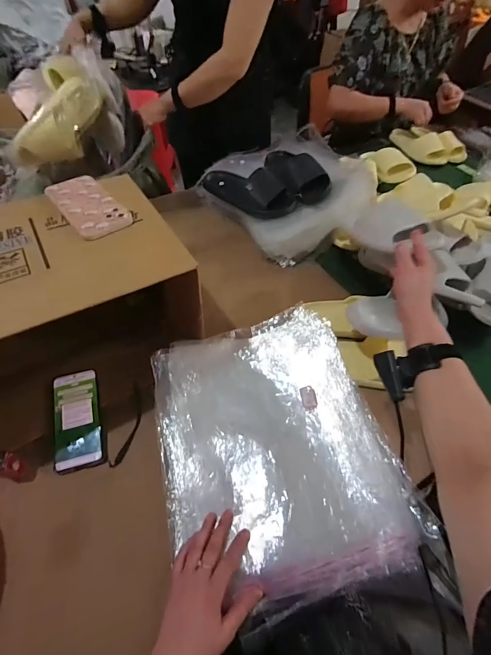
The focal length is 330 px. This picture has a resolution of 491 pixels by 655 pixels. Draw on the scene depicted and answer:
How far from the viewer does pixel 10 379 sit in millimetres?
545

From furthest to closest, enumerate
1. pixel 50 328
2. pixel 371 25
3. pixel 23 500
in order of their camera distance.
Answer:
pixel 371 25, pixel 50 328, pixel 23 500

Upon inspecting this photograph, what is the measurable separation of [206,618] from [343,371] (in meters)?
0.398

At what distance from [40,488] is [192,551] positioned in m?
0.253

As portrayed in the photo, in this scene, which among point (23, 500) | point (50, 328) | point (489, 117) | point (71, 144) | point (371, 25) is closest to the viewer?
point (23, 500)

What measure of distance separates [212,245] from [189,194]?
24.8 centimetres

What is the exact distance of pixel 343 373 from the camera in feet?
1.910

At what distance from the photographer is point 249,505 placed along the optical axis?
0.489 m

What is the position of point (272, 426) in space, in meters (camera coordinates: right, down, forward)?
(0.045, 0.167, 0.553)

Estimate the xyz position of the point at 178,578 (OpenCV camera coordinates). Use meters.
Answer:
(-0.087, 0.325, 0.424)

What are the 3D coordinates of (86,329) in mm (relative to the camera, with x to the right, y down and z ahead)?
(-326, 5, 672)

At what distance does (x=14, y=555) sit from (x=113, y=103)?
99.2cm

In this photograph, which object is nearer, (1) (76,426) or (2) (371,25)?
(1) (76,426)

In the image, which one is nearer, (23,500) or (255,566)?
(255,566)

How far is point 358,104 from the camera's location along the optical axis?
1190 millimetres

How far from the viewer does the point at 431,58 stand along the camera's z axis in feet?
4.347

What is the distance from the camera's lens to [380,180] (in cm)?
102.0

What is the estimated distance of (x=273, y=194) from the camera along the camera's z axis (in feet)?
2.806

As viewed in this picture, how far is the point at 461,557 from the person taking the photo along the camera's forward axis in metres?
0.313

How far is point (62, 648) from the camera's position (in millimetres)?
401

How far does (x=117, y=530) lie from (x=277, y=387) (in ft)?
1.076

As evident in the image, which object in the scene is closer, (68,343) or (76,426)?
(76,426)

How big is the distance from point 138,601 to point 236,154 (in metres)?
1.109
